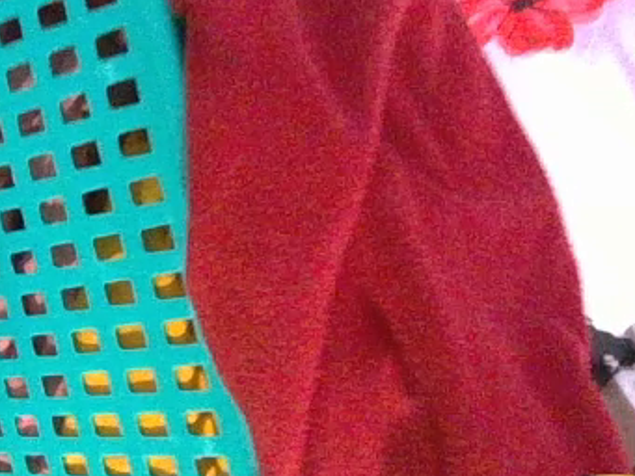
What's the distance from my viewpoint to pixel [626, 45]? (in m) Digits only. 0.505
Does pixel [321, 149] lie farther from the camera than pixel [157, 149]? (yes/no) No
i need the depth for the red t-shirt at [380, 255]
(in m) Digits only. 0.138
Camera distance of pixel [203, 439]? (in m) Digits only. 0.159
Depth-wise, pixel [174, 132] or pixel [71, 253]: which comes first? pixel [174, 132]
